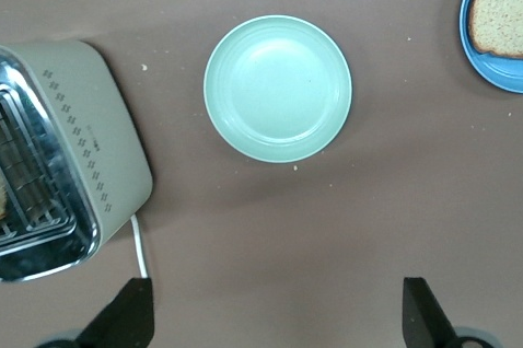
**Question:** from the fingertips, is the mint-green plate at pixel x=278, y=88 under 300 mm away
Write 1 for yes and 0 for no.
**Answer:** 0

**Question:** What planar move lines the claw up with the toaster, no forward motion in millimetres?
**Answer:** I'd say 232 mm left and 13 mm up.

